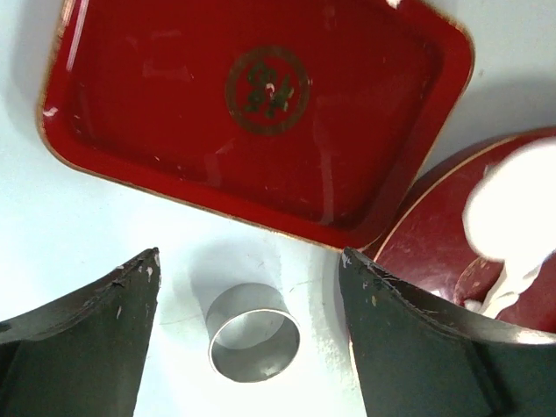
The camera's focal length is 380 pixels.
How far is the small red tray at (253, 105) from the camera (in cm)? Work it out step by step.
Actual size ~ 25.0 cm
Edges: (59, 32), (434, 139)
Apparent size = sqrt((434 - 59)**2 + (139 - 32)**2) = 390 px
Depth = focal length * actual size / apparent size = 380 * 25.0 / 390 = 24.4 cm
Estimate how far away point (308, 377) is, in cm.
35.3
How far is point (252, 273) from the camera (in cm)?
29.5
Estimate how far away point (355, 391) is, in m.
0.376
